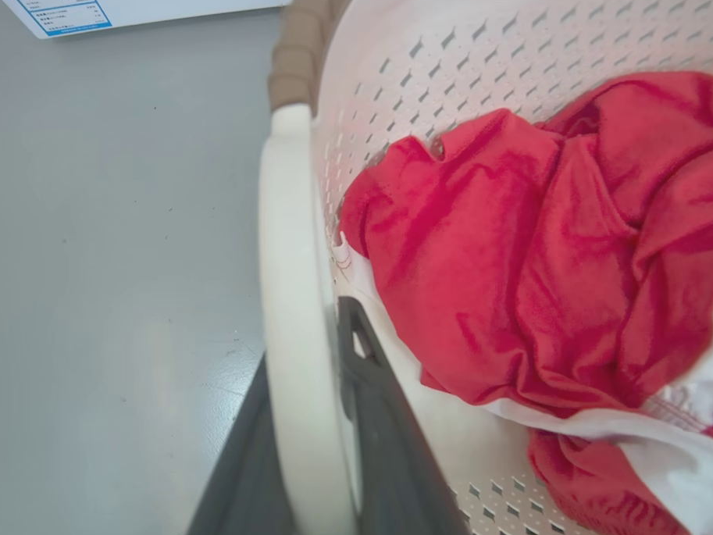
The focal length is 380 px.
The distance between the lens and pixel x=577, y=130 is 0.21 m.
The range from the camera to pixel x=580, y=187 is 0.20 m.
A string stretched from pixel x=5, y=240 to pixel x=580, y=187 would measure 0.46 m.
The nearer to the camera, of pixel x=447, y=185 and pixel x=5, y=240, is pixel x=447, y=185.
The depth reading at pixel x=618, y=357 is 0.19 m.
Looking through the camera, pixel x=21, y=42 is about 0.35 m away.
